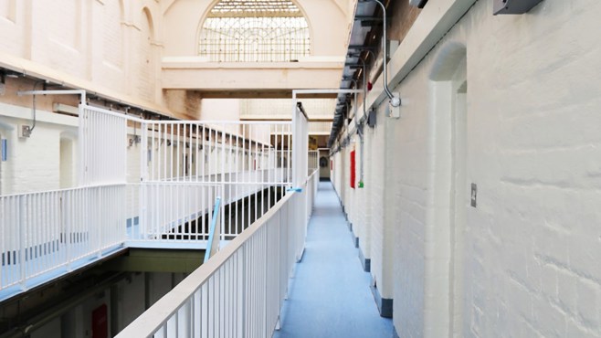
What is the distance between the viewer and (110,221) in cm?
771

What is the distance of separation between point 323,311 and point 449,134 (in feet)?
9.35

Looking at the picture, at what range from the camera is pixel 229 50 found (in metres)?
16.6

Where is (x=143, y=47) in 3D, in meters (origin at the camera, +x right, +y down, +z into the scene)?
(-4.49, -3.47, 12.85)

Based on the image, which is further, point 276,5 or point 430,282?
point 276,5

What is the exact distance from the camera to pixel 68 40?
9352mm

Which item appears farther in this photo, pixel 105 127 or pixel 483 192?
pixel 105 127

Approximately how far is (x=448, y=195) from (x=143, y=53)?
11713mm

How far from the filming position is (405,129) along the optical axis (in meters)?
3.98

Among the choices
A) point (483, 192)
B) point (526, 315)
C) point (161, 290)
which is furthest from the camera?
point (161, 290)

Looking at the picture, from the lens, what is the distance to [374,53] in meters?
5.99

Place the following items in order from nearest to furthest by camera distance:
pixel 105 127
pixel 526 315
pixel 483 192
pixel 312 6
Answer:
pixel 526 315, pixel 483 192, pixel 105 127, pixel 312 6

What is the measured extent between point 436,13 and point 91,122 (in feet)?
20.0

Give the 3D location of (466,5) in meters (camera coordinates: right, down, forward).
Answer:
(0.83, -0.81, 2.23)

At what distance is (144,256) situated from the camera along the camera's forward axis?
8227mm

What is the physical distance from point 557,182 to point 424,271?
190 centimetres

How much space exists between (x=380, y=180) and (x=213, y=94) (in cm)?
1212

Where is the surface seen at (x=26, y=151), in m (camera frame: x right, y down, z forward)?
(-4.80, -0.31, 7.86)

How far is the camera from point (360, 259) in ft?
25.5

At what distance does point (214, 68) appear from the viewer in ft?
44.7

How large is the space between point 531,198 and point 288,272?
3.87 meters

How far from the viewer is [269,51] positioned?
55.5 ft
